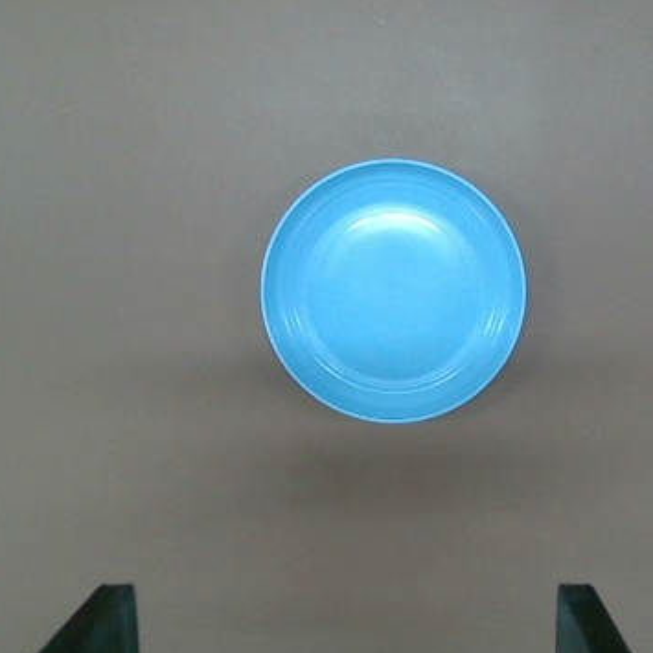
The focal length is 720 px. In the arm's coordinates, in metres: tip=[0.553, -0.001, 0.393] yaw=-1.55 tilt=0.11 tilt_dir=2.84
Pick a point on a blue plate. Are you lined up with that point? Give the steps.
Blue plate: at (394, 286)
Spot straight below the gripper: (398, 313)
Error right in the image ≈ -0.003 m
Error up in the image ≈ 0.021 m
Image right, in the arm's axes = (cos(yaw), sin(yaw)) = (cos(-1.55), sin(-1.55)) = (0.021, -1.000)
Image up, in the arm's axes = (-sin(yaw), cos(yaw)) = (1.000, 0.021)
Move = error right × image right + error up × image up = -0.003 × (0.021, -1.000) + 0.021 × (1.000, 0.021) = (0.021, 0.003) m
New position = tip + move = (0.553, -0.001) + (0.021, 0.003) = (0.574, 0.002) m
Length of the move = √(0.021² + 0.003²) = 0.021 m
Lined up (within 0.02 m)? 0.021 ≥ 0.02, so no
